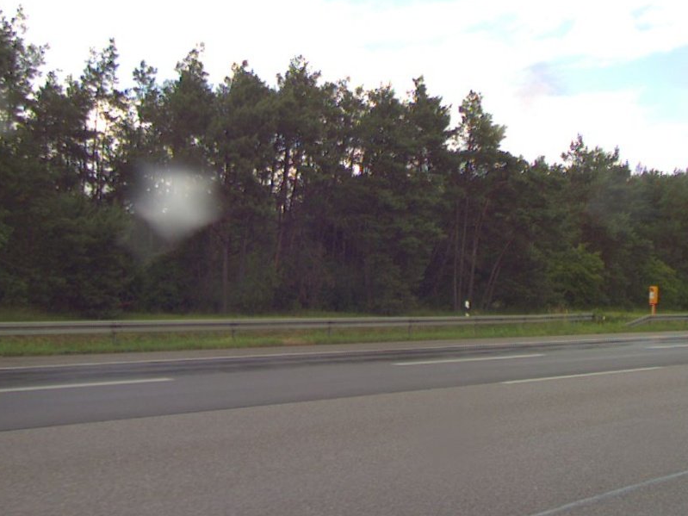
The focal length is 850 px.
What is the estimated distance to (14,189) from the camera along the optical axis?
30.1 metres

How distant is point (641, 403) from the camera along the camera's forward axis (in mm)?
12146

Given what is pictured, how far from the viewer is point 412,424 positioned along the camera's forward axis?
9868 mm

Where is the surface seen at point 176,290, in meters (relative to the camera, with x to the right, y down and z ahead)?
(-8.03, 1.50, 40.29)

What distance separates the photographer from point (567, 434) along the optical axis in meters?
9.32

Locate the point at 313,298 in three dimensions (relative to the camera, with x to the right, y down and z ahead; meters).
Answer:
(-1.58, 1.99, 43.63)

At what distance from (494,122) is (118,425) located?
53502 millimetres

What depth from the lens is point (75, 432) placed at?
869 cm

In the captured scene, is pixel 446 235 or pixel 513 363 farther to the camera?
pixel 446 235

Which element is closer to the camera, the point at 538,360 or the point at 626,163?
the point at 538,360

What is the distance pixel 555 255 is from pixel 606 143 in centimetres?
2225

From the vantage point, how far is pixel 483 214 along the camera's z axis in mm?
57379

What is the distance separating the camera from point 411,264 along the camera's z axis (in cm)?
4780

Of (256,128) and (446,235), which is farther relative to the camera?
(446,235)

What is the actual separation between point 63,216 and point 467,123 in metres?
35.8

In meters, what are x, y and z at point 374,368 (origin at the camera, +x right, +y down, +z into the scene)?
(0.60, 2.11, 16.95)

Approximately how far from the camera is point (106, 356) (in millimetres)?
19163

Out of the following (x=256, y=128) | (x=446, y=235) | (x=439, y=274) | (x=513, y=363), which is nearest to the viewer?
(x=513, y=363)

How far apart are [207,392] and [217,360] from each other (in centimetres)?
561

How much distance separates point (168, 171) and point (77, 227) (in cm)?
720

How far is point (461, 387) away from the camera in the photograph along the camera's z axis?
545 inches

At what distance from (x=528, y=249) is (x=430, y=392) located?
141 ft

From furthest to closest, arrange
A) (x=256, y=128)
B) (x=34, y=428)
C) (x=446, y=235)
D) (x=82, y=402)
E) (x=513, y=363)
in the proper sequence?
(x=446, y=235) → (x=256, y=128) → (x=513, y=363) → (x=82, y=402) → (x=34, y=428)
